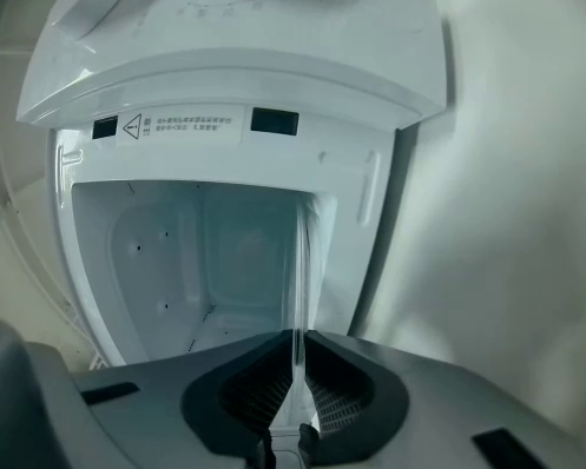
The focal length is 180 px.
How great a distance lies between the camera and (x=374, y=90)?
5.5cm

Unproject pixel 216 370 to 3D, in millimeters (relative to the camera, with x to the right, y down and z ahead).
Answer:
(-31, 53, 56)

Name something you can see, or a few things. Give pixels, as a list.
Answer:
- glass turntable plate (298, 282)

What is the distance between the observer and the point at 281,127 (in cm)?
7.8

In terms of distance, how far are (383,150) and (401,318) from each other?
0.100 metres

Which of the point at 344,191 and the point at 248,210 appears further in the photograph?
the point at 248,210

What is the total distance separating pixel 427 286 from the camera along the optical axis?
0.255ft

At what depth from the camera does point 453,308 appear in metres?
0.060

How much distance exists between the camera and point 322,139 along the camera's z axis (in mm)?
81

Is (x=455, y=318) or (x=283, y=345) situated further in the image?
(x=283, y=345)

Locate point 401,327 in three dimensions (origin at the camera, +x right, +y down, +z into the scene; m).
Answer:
(0.067, 0.057, 0.091)

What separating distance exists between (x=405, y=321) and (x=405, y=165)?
99mm

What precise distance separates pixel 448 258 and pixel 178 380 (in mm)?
126

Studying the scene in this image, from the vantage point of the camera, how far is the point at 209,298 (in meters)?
0.359

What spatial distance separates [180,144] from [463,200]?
0.445 feet

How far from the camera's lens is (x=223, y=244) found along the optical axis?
33.9cm

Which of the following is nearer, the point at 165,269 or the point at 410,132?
the point at 410,132

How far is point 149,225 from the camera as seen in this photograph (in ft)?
0.621
